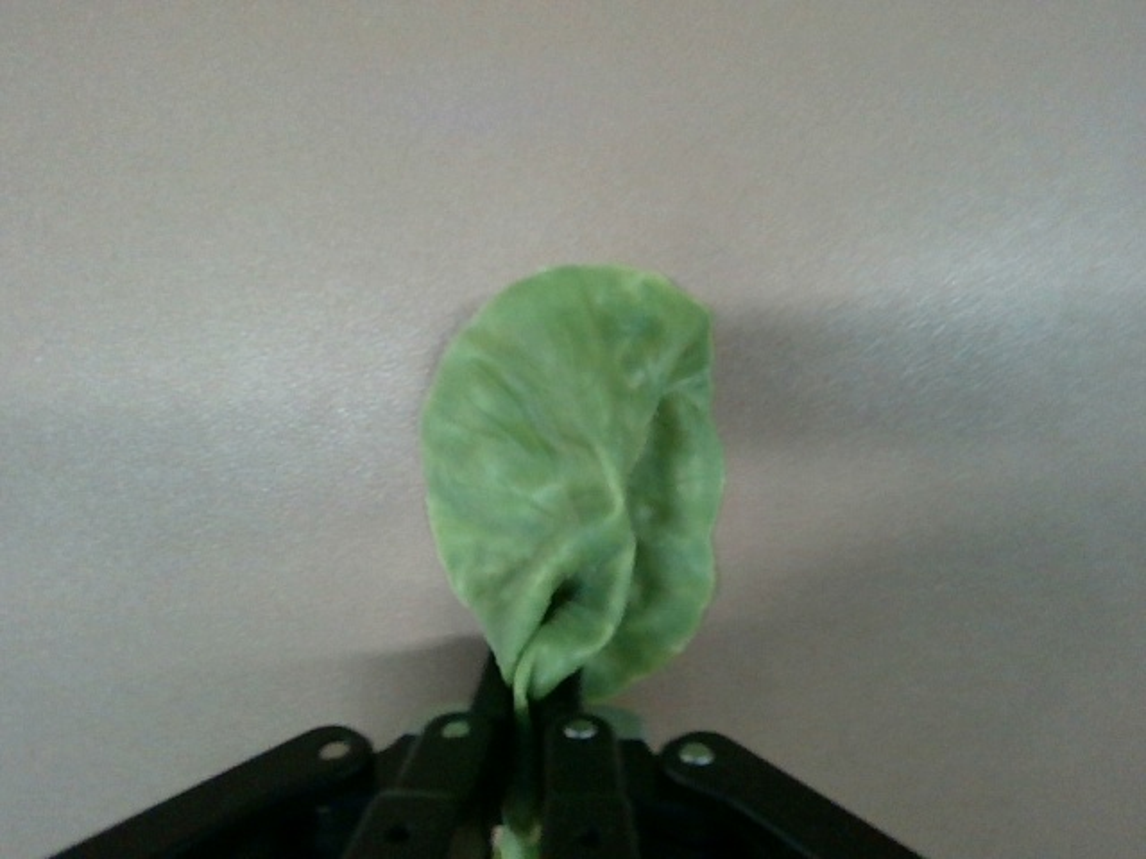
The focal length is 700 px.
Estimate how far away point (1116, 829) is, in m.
0.16
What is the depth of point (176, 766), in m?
0.16
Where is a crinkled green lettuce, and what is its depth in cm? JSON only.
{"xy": [575, 460], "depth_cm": 14.0}
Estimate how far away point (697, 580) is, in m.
0.15
